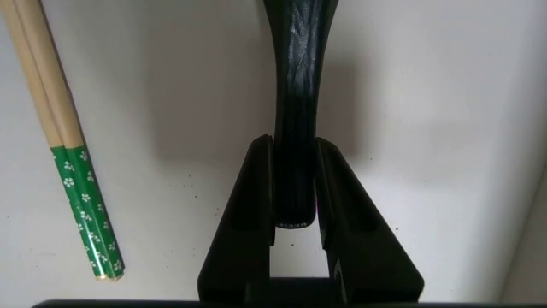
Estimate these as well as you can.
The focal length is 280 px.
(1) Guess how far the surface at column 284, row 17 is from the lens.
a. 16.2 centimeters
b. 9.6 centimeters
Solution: b
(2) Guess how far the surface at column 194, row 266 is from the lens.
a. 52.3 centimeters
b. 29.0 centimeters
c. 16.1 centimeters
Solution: c
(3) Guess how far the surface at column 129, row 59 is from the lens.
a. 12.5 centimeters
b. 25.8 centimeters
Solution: a
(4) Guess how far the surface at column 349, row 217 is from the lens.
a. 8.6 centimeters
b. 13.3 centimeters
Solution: a
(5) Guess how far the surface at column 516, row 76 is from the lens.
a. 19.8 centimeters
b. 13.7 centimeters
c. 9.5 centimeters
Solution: b
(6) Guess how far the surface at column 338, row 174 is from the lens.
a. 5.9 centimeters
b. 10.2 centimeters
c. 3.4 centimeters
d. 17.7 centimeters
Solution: b
